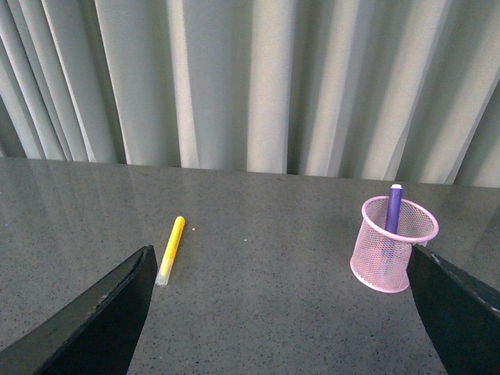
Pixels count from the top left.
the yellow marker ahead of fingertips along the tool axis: 22.3 centimeters.
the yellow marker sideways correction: 12.1 centimeters to the left.
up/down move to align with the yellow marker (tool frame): 22.7 centimeters down.
